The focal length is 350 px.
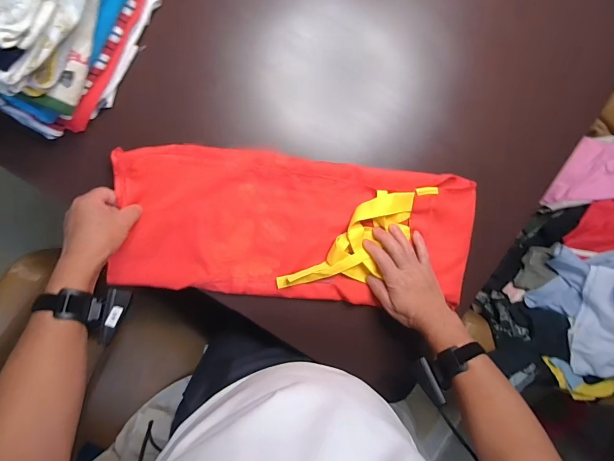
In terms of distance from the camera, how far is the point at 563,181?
83.5cm

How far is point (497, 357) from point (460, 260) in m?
0.351

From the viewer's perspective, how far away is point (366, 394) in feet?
1.377

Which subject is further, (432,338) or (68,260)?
(432,338)

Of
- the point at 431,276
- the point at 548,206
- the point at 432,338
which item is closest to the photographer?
the point at 432,338

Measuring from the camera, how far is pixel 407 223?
61.5 centimetres

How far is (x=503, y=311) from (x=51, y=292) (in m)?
0.865

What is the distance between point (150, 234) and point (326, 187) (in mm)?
292

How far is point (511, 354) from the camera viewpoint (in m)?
0.794

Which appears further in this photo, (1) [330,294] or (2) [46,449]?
(1) [330,294]

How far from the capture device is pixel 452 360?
49.4 centimetres

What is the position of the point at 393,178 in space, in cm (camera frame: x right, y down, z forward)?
(14.7, -8.9, 60.0)

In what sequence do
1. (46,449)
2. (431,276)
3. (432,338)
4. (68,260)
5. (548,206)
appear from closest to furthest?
(46,449)
(68,260)
(432,338)
(431,276)
(548,206)

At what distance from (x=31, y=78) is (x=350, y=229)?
18.39 inches

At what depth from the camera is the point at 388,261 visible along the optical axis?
1.885ft

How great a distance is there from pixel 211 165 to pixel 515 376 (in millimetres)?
791

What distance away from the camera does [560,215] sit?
839 mm

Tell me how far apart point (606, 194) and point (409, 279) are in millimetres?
587

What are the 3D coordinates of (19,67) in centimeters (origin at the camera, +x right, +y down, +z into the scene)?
(-31.2, -17.7, 38.2)

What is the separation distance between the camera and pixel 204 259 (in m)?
0.571

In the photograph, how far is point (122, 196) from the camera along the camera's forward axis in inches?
21.09

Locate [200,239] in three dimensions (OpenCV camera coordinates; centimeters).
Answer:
(-17.4, 1.4, 57.5)

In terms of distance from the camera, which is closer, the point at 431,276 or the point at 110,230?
the point at 110,230
